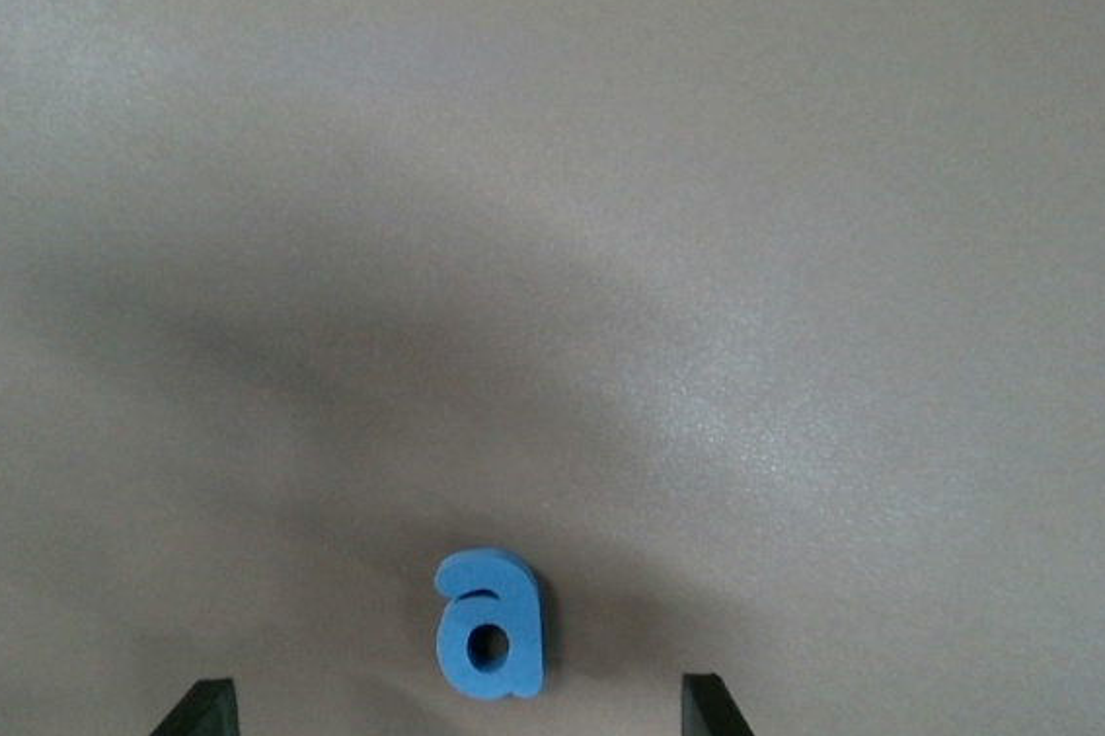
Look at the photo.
Operator: Grasp planning: width of the blue letter? Answer in cm.
Robot: 2.2
Operator: Report the longest visible dimension of the blue letter. Answer in cm.
Robot: 3.4
Operator: please estimate depth for the blue letter
Answer in cm.
Robot: 16.6
